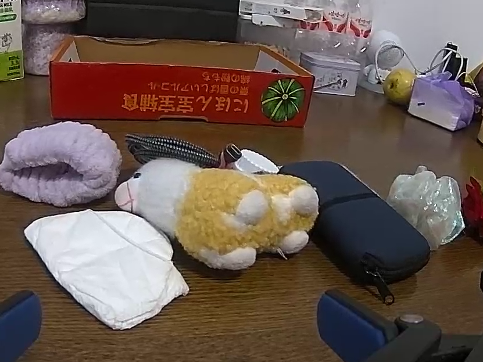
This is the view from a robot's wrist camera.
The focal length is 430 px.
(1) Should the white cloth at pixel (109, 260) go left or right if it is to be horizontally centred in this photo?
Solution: right
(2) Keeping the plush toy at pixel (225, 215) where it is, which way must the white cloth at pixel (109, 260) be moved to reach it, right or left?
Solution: right
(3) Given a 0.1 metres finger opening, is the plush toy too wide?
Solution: no
